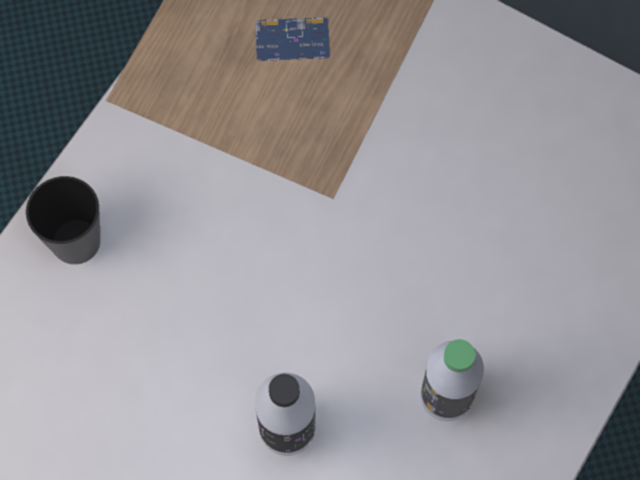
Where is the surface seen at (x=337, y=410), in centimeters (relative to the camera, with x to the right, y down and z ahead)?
(1.9, 18.1, 155.5)

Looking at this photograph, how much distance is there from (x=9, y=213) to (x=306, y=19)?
885 mm

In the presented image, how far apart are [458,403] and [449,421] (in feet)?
0.239

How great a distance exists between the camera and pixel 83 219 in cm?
162.5

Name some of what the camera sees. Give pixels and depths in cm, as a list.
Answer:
- card (292,39): 171.5 cm
- cup (66,218): 162.1 cm

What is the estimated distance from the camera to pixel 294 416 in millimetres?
1425

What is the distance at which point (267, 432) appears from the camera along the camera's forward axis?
146.6 cm

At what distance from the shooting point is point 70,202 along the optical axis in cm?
159.5

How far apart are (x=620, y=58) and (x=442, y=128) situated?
0.713 meters

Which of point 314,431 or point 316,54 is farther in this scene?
point 316,54

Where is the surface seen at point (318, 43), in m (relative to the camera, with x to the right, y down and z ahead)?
(-0.002, -0.230, 1.713)

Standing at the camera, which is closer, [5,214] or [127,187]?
[127,187]

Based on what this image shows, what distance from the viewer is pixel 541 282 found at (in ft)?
5.274

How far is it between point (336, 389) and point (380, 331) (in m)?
0.081

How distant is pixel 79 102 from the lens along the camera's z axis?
2.498 m

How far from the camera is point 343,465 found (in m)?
1.533

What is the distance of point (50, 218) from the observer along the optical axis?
159.9cm
